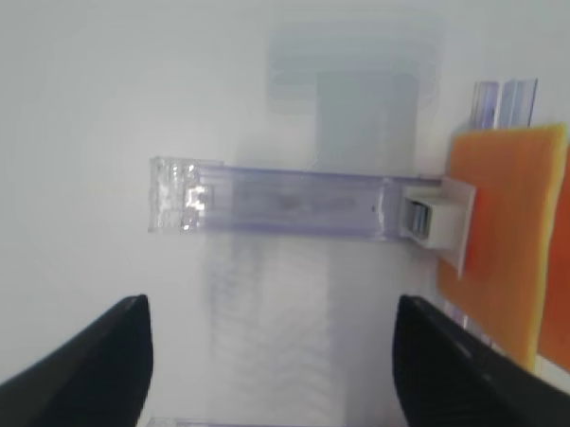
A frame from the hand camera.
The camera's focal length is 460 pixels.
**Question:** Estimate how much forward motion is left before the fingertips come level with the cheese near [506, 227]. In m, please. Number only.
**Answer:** 0.058

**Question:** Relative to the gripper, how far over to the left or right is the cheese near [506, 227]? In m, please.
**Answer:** right: 0.089

